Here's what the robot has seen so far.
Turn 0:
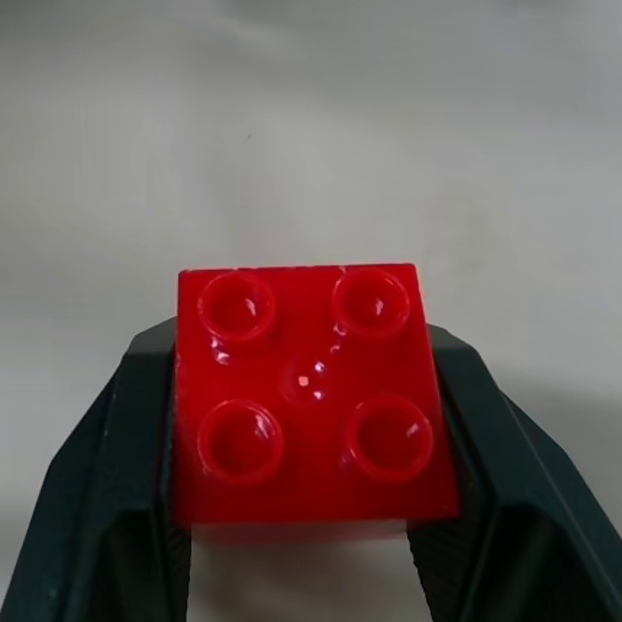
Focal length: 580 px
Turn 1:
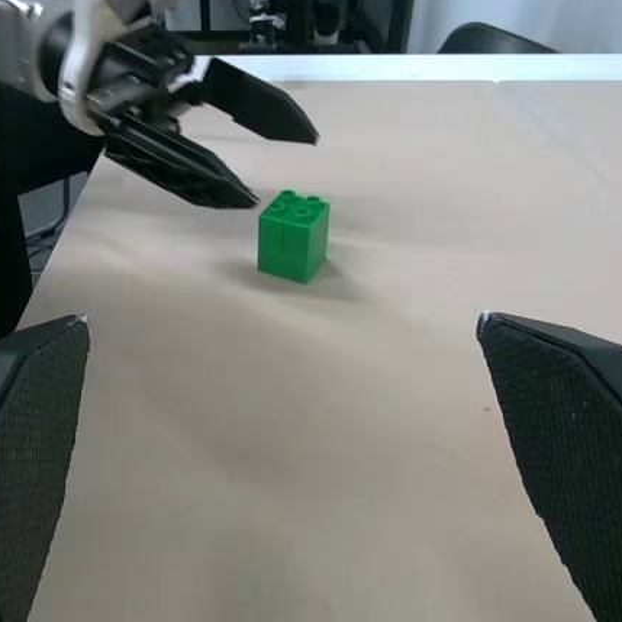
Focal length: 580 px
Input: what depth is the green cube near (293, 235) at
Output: 293mm
